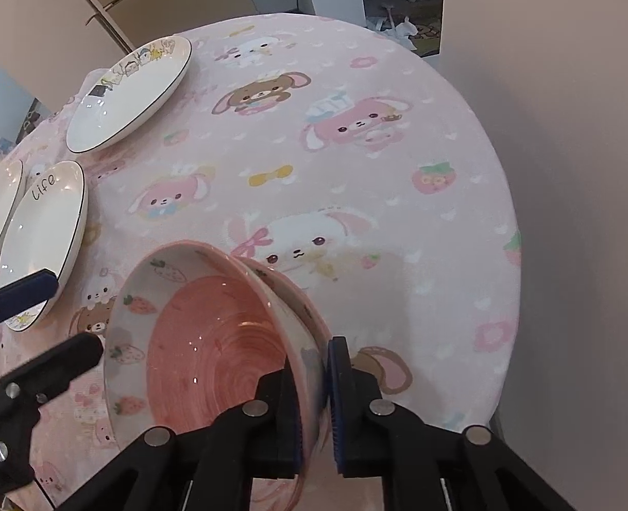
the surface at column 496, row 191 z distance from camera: 195 millimeters
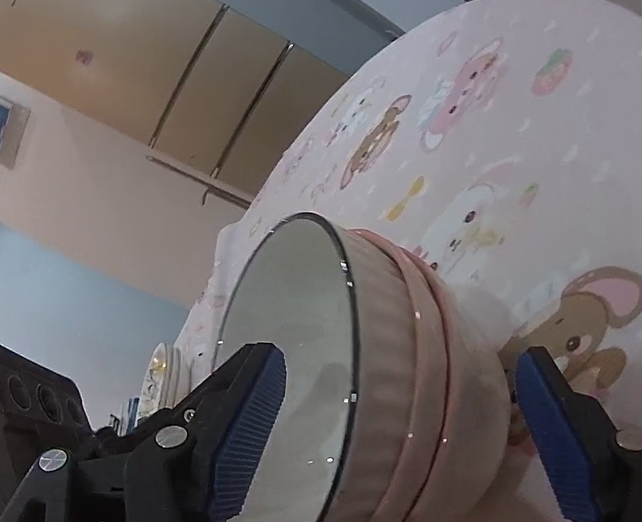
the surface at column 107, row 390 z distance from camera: 2891 millimeters
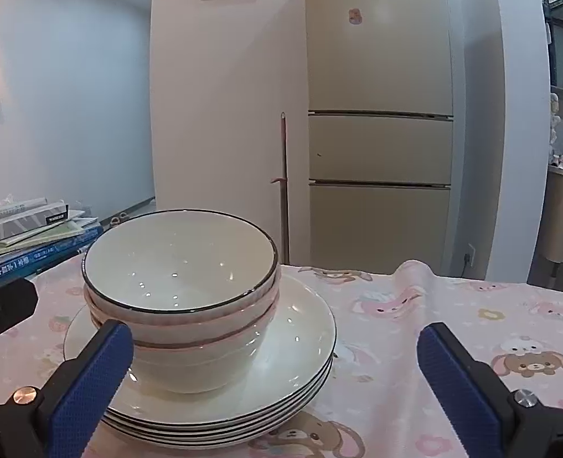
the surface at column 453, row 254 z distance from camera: 1671 millimeters
